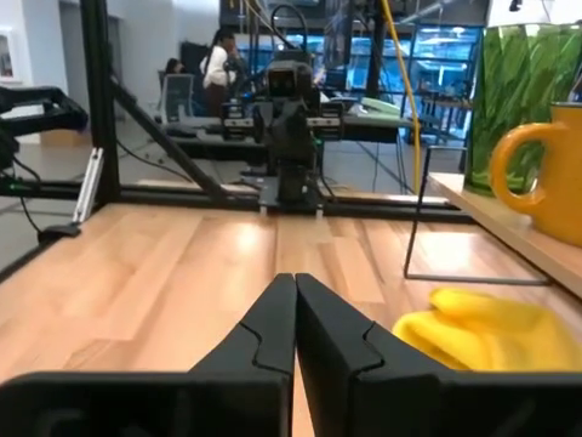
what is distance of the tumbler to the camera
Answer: 0.368 m
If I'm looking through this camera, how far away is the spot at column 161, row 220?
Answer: 0.682 m
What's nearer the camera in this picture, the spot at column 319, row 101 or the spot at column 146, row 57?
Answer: The spot at column 319, row 101
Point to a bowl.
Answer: Not in view
